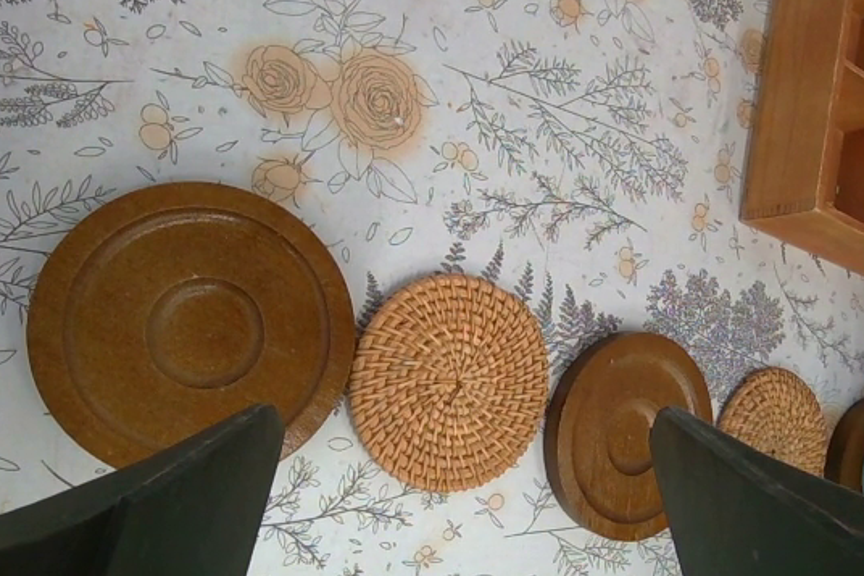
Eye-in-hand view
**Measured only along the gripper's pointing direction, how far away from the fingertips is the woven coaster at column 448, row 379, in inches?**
3 inches.

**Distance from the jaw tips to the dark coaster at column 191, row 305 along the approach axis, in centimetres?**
7 centimetres.

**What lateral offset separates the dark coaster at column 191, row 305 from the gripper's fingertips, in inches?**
Left: 4 inches.

